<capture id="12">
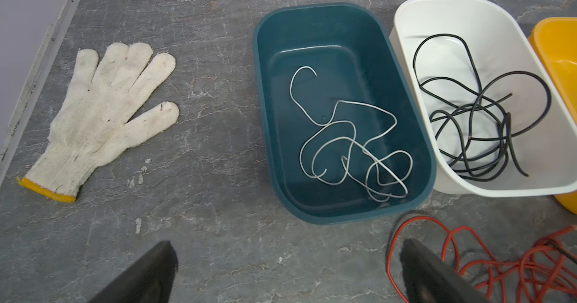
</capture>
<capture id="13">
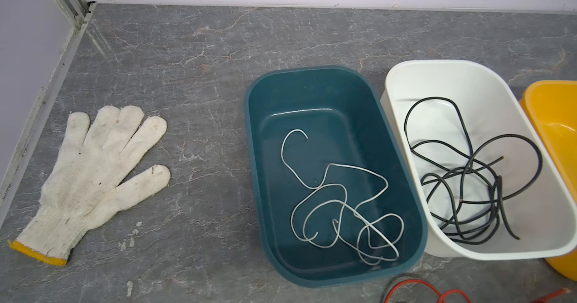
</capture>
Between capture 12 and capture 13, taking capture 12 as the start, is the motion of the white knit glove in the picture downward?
Yes.

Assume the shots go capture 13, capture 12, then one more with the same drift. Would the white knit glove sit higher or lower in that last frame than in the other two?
Higher.

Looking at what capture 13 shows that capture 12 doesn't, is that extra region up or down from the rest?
Up.

